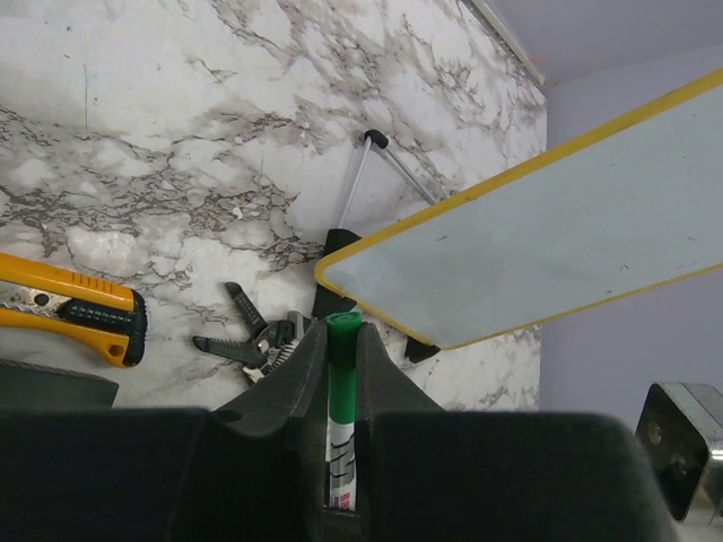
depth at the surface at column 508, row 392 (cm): 67.3
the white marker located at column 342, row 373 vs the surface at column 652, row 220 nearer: white marker located at column 342, row 373
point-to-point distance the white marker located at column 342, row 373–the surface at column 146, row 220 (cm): 16.9
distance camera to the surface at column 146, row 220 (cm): 24.3
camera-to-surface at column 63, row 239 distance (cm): 21.2
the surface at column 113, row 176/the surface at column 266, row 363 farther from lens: surface at column 266, row 363
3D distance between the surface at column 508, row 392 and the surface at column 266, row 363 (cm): 48.3
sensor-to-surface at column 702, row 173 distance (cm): 24.9
